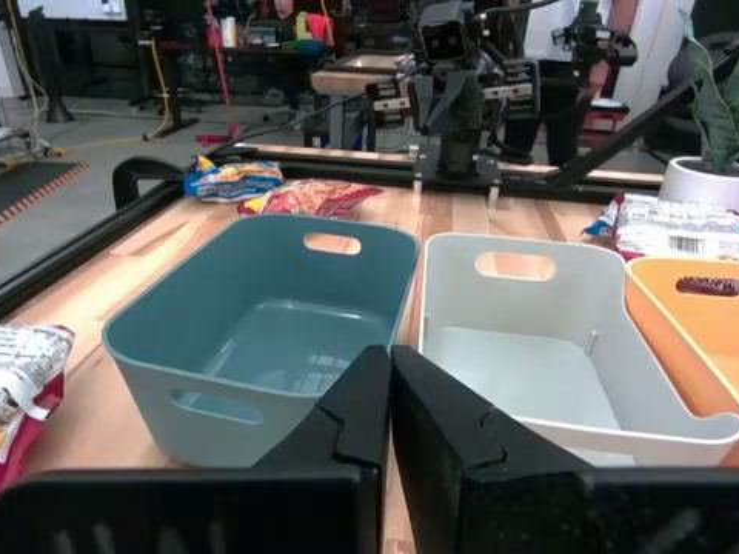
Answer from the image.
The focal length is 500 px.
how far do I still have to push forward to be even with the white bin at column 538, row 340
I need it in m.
0.263
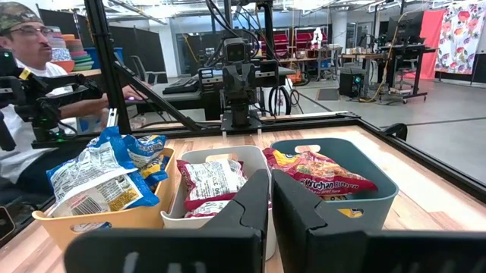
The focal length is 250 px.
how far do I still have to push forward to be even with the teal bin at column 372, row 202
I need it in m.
0.140
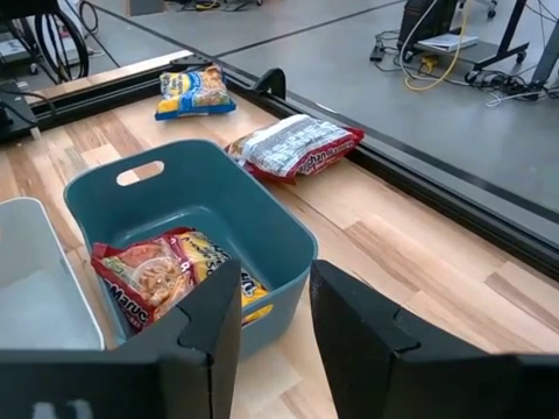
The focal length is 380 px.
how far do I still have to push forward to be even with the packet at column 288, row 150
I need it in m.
0.328
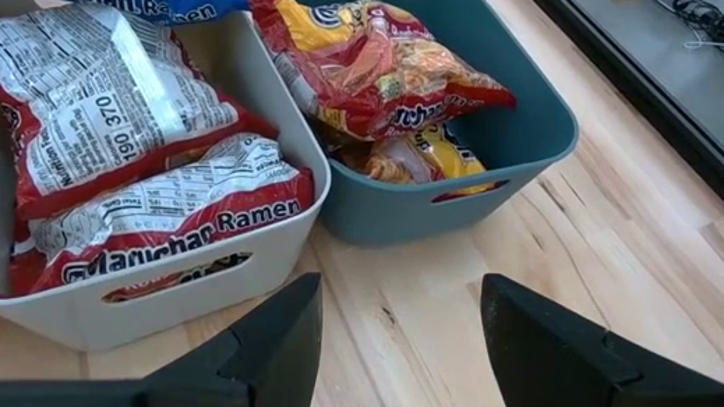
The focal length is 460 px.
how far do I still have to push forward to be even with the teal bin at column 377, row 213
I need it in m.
0.118
